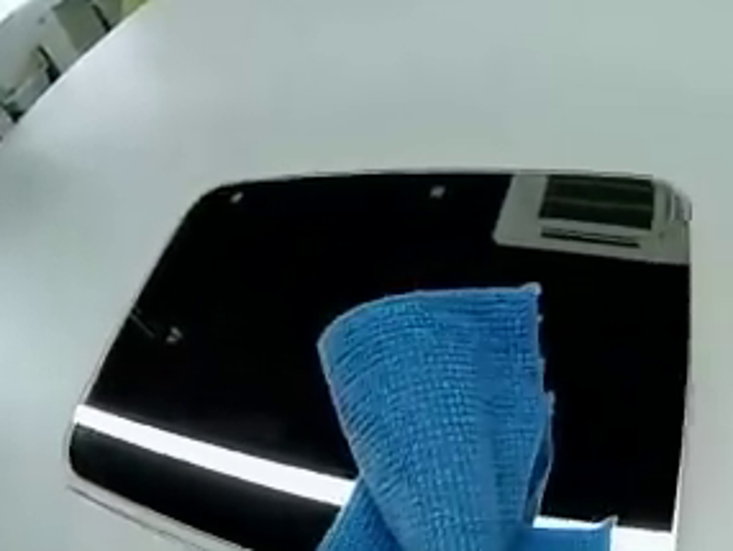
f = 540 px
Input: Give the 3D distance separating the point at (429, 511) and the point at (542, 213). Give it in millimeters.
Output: Around 125 mm, point to point.
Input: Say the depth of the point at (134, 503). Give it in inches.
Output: Estimated at 6.8 in.
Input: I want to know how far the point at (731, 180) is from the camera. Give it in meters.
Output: It's 0.176 m away.
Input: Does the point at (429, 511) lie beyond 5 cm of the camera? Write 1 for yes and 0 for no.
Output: 1
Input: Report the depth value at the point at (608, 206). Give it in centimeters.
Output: 18.0 cm from the camera.
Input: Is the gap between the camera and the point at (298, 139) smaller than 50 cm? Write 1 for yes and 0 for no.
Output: 1
